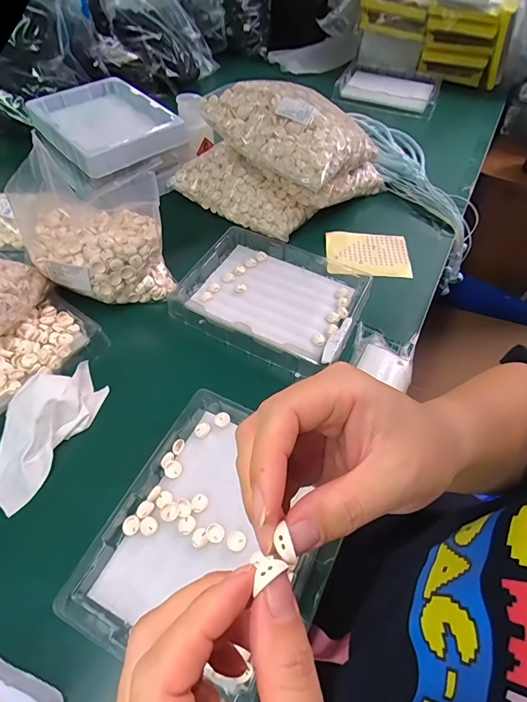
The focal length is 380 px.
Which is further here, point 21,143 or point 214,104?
point 21,143

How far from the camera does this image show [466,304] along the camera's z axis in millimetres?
1056

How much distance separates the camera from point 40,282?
18.50 inches

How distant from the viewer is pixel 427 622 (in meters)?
0.237

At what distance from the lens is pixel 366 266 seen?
0.568 metres

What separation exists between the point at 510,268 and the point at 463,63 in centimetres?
52.7

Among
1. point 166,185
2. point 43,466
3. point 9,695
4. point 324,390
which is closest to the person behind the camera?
point 324,390

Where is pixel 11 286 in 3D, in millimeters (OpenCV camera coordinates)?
(-270, -69, 411)

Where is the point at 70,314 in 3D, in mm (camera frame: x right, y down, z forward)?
(-241, -45, 479)

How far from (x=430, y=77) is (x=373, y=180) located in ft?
1.958

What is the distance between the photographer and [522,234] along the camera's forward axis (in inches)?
38.23

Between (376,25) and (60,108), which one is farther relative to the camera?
(376,25)

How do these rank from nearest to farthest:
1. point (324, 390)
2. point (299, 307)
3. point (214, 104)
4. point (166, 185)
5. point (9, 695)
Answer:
point (324, 390), point (9, 695), point (299, 307), point (214, 104), point (166, 185)

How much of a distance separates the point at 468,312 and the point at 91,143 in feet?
3.263

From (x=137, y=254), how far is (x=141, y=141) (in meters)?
0.232

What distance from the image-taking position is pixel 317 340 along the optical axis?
0.466 meters

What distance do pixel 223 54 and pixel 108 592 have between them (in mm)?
1246

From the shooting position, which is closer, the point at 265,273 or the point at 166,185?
the point at 265,273

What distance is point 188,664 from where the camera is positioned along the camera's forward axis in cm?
11.2

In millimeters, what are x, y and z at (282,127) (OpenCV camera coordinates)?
(27, -315, 543)

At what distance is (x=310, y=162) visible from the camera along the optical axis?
513 millimetres

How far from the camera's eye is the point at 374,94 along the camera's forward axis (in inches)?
34.90

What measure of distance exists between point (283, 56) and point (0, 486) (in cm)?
114.2
